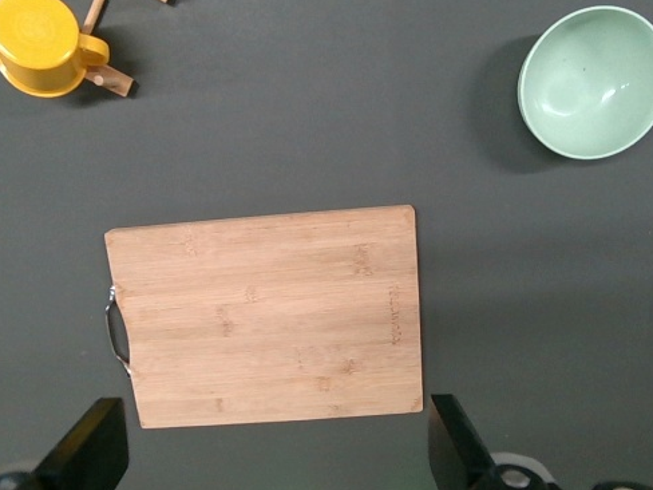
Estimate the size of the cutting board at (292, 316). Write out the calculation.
Real size ~ 32.3 cm
Edges: (126, 328), (417, 308)
Size in the image = sqrt((417 - 126)**2 + (328 - 308)**2) = 292 px
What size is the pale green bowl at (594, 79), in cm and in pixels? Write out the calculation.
Real size ~ 13.1 cm
Edges: (545, 32), (645, 132)
Size in the image = sqrt((645 - 545)**2 + (132 - 32)**2) = 141 px
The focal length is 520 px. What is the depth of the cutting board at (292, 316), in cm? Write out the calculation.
Depth = focal length * real size / size in the image = 520 * 32.3 / 292 = 57.5 cm
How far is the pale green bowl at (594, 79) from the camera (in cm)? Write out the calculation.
Depth = focal length * real size / size in the image = 520 * 13.1 / 141 = 48.3 cm
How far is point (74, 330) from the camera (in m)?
0.59
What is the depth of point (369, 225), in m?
0.54
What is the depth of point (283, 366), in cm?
58.2
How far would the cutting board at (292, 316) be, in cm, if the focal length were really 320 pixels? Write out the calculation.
Depth = focal length * real size / size in the image = 320 * 32.3 / 292 = 35.4 cm
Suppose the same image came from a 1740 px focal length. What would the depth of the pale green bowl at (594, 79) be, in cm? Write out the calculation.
Depth = focal length * real size / size in the image = 1740 * 13.1 / 141 = 161.7 cm
